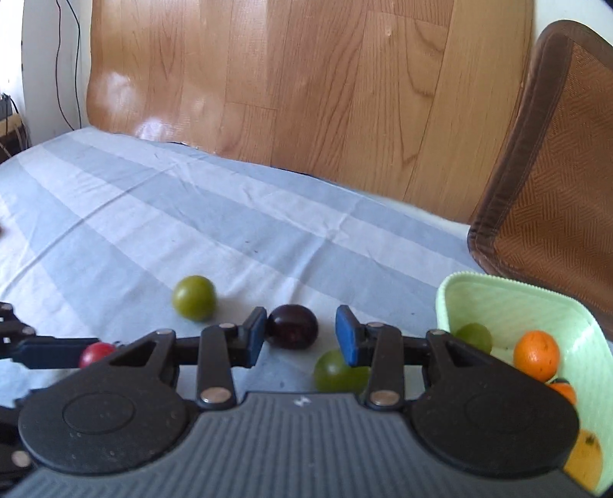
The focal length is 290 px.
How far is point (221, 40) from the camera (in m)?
0.302
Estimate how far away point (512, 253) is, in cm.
27.8
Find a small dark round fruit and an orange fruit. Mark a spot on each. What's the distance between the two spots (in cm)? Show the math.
Small dark round fruit: at (292, 327), depth ≈ 14.9 cm
Orange fruit: at (535, 341), depth ≈ 13.9 cm
Gap across the image ≈ 16.7 cm
Depth gap = 14.9 - 13.9 = 1.0 cm
Total distance = √(gap across the image² + depth gap²) = √(16.7² + 1.0²) = 16.7 cm
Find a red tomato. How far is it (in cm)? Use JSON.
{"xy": [94, 351], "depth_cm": 10.9}
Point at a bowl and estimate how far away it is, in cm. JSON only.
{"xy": [512, 308], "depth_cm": 15.4}
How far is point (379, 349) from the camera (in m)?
0.077
